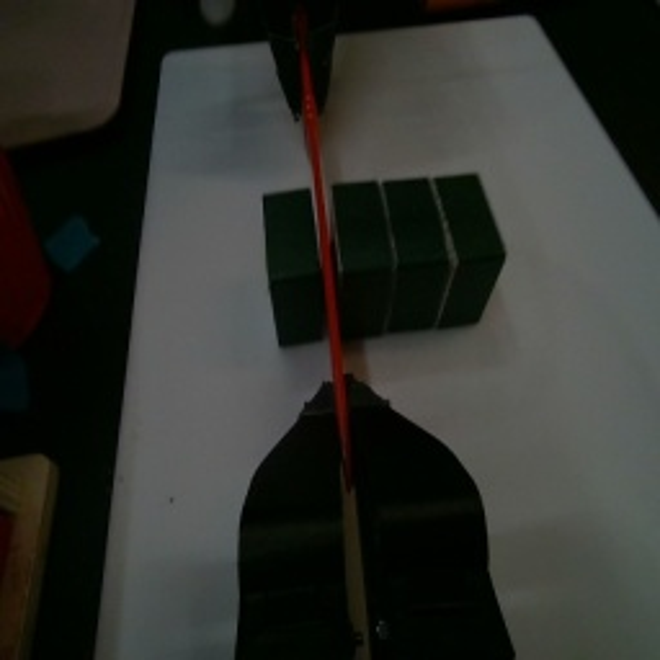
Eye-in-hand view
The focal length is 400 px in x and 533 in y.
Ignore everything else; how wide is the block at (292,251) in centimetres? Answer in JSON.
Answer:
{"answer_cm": 1.8}
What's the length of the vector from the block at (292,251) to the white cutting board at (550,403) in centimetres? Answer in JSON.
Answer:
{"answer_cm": 11.3}
